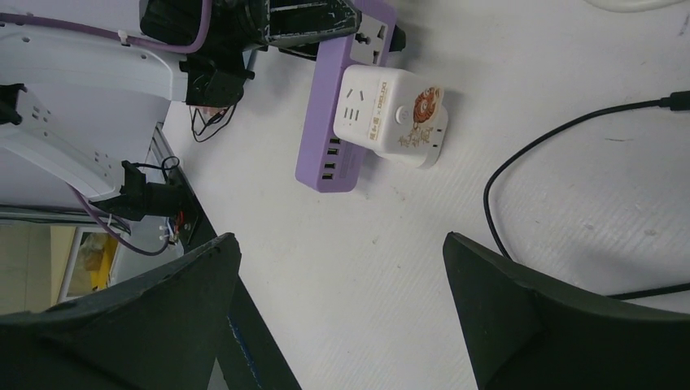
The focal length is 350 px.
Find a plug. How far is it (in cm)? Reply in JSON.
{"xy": [393, 118], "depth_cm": 22.8}
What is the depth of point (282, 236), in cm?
43.1
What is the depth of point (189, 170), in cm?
67.5
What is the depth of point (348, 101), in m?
0.253
